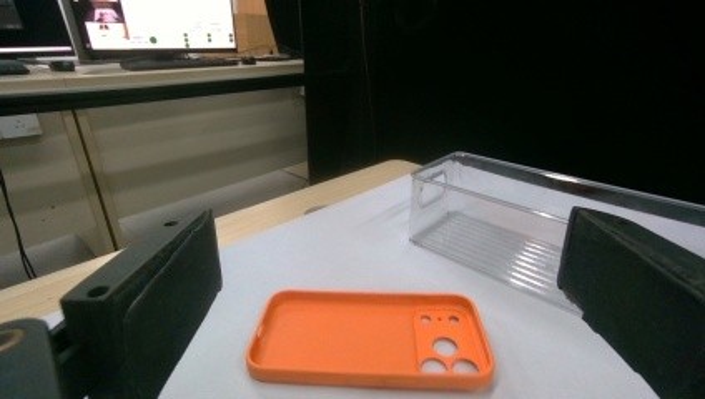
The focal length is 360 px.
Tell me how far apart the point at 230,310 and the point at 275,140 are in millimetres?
1492

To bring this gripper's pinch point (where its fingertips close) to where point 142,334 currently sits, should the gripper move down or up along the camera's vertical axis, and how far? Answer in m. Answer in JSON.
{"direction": "down", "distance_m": 0.016}

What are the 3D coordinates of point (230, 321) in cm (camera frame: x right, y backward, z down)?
(-8.6, -25.6, 8.8)

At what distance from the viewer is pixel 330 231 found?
0.378 meters

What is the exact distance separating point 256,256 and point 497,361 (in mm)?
214

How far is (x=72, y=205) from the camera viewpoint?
115.3 centimetres

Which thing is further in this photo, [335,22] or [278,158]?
[278,158]

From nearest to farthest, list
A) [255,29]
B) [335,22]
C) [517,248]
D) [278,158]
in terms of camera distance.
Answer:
1. [517,248]
2. [335,22]
3. [278,158]
4. [255,29]

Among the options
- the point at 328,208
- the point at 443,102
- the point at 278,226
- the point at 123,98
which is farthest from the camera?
the point at 443,102

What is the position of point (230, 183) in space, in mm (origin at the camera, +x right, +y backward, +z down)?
(-531, -1576, -66)

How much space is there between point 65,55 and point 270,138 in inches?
31.24

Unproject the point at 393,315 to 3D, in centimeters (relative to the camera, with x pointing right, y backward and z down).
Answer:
(3.0, -26.2, 8.5)

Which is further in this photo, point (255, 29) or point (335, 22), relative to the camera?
point (255, 29)

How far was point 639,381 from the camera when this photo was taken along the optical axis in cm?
21.6

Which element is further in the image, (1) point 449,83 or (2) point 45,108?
(1) point 449,83

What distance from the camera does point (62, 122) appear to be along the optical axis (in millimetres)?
1075

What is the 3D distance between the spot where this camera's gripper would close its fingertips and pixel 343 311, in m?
0.172

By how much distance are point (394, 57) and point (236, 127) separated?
716 mm

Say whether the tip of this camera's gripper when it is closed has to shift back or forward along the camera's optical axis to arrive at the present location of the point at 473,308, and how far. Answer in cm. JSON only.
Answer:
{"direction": "forward", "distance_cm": 14.6}

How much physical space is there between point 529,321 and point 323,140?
1235 millimetres

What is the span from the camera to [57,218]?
1.132 metres

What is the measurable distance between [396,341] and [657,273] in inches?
7.64

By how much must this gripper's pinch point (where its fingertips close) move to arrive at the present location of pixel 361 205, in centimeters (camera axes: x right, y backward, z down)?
(0.1, -32.3, 0.1)

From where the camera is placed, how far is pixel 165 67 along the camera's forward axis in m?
1.315

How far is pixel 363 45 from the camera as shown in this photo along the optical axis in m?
1.310

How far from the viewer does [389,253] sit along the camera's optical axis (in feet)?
1.116

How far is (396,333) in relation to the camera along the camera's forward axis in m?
0.246
